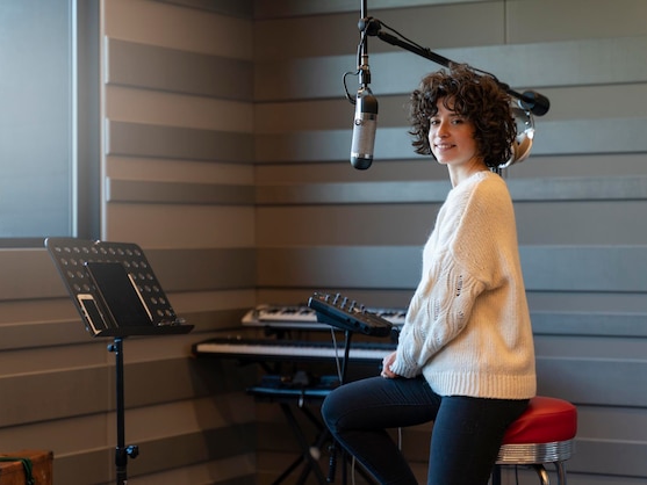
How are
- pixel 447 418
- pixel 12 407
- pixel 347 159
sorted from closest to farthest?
1. pixel 447 418
2. pixel 12 407
3. pixel 347 159

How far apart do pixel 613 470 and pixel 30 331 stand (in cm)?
246

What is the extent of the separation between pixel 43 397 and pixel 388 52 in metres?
2.17

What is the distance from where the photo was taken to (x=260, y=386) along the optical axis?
13.9 feet

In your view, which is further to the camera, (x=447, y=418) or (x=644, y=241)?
(x=644, y=241)

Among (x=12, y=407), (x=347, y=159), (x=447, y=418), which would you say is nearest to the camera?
(x=447, y=418)

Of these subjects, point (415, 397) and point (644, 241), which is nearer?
point (415, 397)

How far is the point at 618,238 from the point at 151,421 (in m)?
2.15

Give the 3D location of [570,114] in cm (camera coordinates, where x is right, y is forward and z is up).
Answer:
(107, 423, 56)

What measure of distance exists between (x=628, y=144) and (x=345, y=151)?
1.27 m

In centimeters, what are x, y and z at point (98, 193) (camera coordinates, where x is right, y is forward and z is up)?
(-95, 411, 21)

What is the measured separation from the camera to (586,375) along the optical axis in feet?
13.6

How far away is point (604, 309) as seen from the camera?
4147mm

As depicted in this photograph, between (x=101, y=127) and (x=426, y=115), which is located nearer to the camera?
(x=426, y=115)

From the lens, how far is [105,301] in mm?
3137

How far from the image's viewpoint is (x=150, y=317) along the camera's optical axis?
326cm

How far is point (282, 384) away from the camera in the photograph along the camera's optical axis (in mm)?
4199

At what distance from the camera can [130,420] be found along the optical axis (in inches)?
163

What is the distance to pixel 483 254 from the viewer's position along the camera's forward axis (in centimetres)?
264

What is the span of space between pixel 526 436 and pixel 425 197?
188cm

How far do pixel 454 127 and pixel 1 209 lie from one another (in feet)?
6.52

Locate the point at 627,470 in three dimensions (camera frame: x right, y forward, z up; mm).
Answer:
(1276, 4096, -957)

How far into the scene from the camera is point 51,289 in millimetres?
3877
